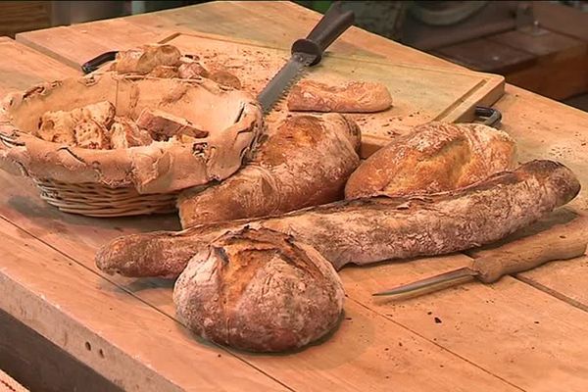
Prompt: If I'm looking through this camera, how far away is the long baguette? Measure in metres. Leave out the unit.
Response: 2.04

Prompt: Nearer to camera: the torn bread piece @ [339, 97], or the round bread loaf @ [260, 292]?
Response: round bread loaf

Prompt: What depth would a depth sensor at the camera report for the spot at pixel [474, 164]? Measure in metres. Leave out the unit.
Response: 2.18

